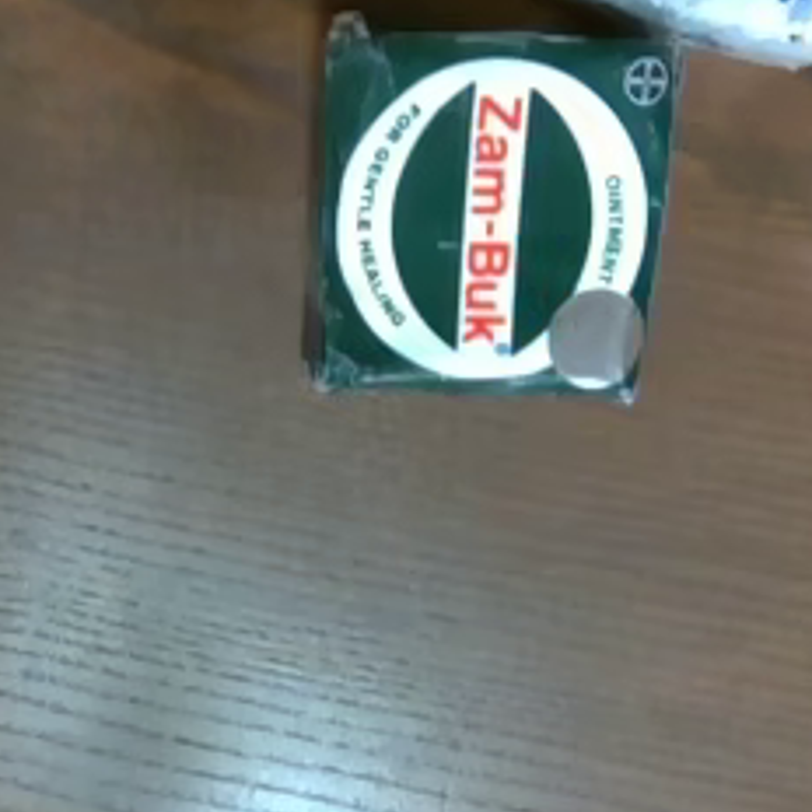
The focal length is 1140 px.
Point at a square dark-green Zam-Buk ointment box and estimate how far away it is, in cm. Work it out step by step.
Pixel: (495, 190)
Endpoints: (483, 389), (504, 36)
Span in the image = sqrt((504 - 483)**2 + (389 - 36)**2) = 354 px
True span ~ 6.0 cm
Distance from the camera = focal length * true span / span in the image = 1140 * 6.0 / 354 = 19.3 cm
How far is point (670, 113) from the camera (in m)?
0.196
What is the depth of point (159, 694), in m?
0.255
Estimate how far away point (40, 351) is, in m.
0.235
